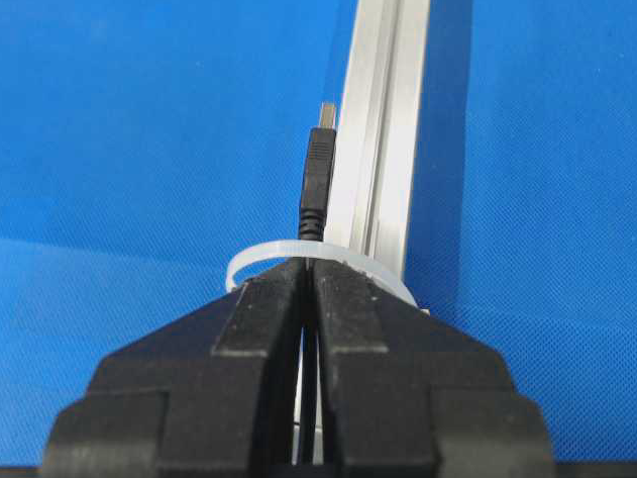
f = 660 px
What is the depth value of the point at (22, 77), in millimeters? 291 millimeters
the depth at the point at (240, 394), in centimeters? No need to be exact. 7 centimeters
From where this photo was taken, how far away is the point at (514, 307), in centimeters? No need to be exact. 24 centimeters
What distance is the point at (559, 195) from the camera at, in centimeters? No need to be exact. 26 centimeters
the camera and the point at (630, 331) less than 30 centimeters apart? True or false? true
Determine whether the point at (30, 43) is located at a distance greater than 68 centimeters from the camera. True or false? false
